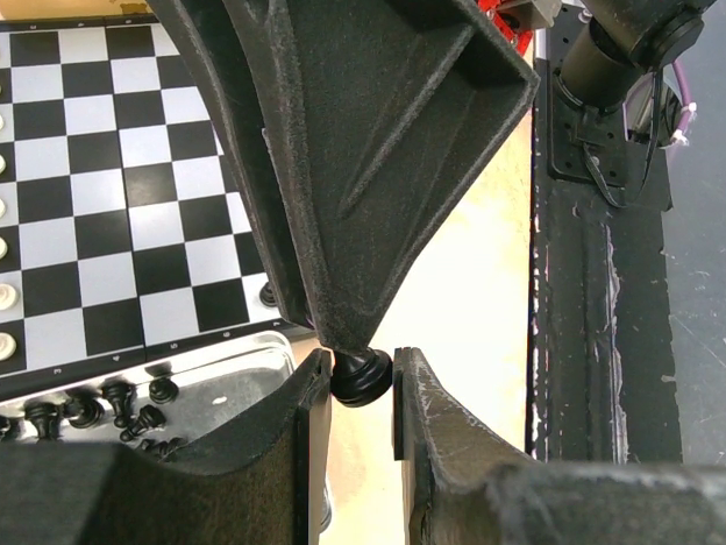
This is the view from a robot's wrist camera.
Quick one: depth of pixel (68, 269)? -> 32.3 centimetres.
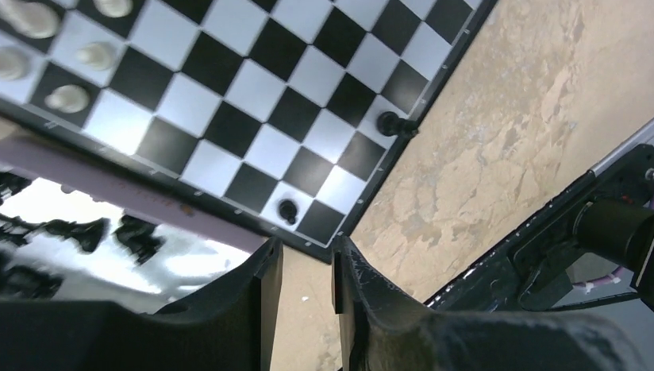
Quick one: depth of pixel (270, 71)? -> 23.5 centimetres.
